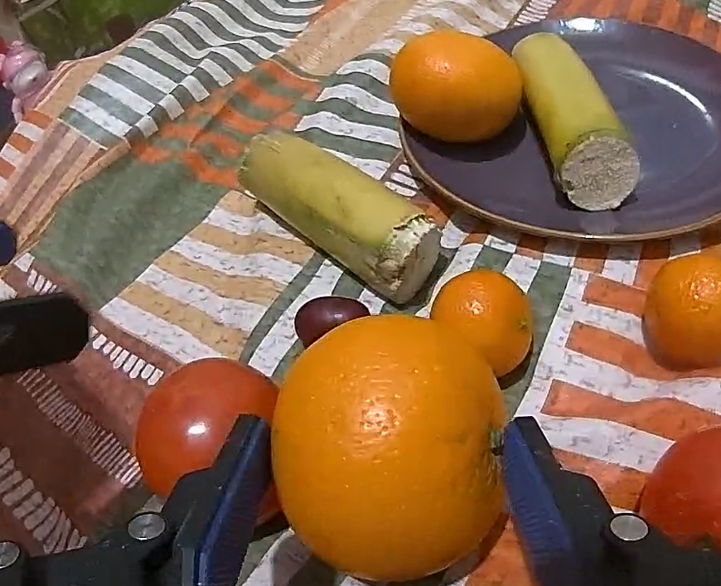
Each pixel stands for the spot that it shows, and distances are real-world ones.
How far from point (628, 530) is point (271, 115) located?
29.6 cm

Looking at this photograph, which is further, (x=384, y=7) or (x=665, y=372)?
(x=384, y=7)

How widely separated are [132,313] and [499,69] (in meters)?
0.200

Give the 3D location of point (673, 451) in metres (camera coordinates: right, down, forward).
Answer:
(0.082, 0.041, 0.112)

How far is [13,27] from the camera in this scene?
47.95 inches

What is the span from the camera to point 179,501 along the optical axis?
82mm

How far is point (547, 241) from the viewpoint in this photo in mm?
187

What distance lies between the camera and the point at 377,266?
17.6 centimetres

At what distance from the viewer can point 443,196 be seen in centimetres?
20.7

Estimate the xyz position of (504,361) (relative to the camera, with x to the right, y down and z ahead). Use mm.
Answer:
(43, 20, 147)

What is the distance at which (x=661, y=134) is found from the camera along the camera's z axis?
0.685 feet

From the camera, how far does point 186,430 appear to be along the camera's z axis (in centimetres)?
12.7

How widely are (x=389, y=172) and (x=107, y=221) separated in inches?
5.84

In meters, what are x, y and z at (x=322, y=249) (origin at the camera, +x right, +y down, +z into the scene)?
(-0.015, -0.017, 0.207)

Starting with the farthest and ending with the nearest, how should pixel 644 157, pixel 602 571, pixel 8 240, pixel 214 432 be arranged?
pixel 644 157, pixel 8 240, pixel 214 432, pixel 602 571

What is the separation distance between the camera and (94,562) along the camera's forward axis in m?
0.066

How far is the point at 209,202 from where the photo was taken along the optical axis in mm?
268

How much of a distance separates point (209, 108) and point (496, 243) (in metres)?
0.226

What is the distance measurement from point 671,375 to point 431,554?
101 millimetres

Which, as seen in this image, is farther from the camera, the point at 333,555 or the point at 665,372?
the point at 665,372

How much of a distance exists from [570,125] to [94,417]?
221mm

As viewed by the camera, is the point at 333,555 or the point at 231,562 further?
the point at 333,555

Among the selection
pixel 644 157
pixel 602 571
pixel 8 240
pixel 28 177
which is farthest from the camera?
pixel 28 177
